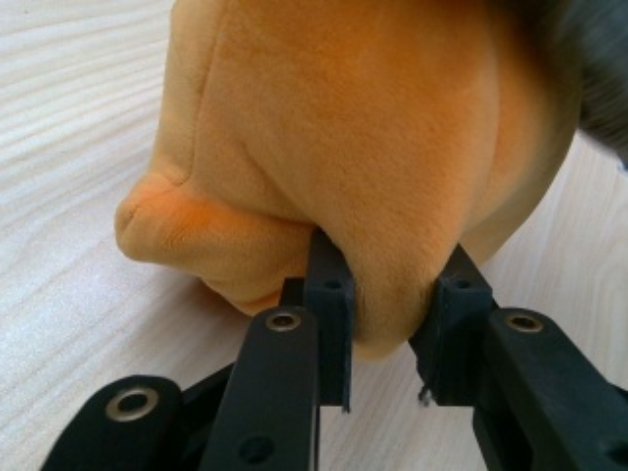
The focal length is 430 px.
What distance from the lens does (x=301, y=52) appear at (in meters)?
0.091

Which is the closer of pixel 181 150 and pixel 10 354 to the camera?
pixel 181 150

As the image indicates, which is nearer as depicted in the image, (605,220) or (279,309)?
(279,309)

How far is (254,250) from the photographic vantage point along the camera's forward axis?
9.8cm

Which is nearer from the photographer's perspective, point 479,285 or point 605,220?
point 479,285

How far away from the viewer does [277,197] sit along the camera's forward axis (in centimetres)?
9.5

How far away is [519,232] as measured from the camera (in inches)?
9.03

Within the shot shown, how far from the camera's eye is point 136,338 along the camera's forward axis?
0.133 meters

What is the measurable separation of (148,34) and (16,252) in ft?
0.485

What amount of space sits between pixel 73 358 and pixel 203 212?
0.064 m

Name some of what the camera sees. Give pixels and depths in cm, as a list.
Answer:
- orange plush [358,138]: 7.9 cm
- pale wood bench [32,197]: 15.2 cm

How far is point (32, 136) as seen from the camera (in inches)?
6.63

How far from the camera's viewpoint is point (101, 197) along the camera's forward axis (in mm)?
161

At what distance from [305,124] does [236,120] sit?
16 mm

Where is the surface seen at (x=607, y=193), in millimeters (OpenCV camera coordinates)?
(210, -30, 291)

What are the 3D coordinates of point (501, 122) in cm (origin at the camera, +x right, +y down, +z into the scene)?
(4.5, -2.7, 9.8)

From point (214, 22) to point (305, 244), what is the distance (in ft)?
0.176

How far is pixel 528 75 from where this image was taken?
9.7 cm
